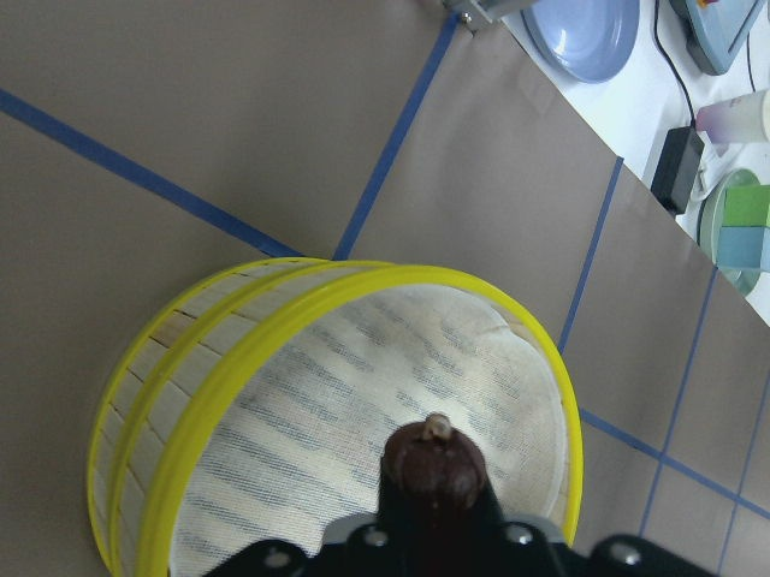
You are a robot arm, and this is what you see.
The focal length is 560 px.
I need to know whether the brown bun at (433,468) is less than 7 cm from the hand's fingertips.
yes
